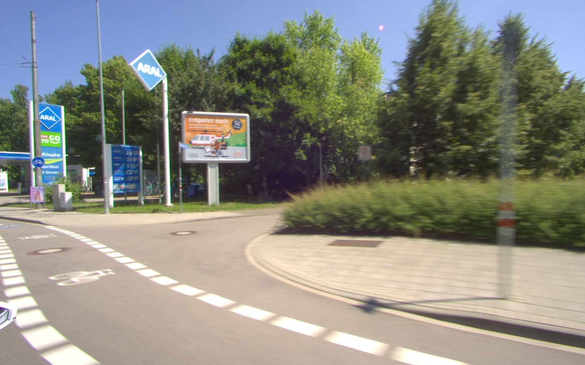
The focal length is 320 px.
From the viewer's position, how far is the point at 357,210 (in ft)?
27.7

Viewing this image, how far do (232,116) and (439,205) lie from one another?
46.7 ft

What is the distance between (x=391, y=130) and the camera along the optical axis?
41.6ft

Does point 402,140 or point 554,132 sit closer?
point 402,140

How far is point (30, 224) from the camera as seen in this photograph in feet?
41.8

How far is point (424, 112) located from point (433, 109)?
0.51m

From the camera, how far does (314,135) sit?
25495 mm

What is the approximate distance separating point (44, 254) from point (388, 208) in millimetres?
8041

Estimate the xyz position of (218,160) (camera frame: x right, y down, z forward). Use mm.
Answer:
(-4385, -1259, 18731)

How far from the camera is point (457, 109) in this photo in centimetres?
1115

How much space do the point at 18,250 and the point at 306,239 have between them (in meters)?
6.88

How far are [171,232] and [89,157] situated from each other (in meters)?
30.7

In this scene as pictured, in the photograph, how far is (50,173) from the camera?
22491 millimetres

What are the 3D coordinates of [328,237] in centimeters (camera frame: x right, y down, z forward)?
(94, 139, 825)

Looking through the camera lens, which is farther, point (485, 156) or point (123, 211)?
point (123, 211)

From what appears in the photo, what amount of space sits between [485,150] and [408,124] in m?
2.87

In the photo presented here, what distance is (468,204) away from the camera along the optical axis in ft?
23.3

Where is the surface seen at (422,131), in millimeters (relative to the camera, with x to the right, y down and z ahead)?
(4746, -1804, 11486)

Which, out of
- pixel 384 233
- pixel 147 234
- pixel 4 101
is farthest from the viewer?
pixel 4 101

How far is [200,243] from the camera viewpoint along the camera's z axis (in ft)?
27.6

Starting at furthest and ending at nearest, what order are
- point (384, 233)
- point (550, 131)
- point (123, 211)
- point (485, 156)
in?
1. point (550, 131)
2. point (123, 211)
3. point (485, 156)
4. point (384, 233)

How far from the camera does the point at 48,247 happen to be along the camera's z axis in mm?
7810

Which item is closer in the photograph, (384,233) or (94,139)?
(384,233)
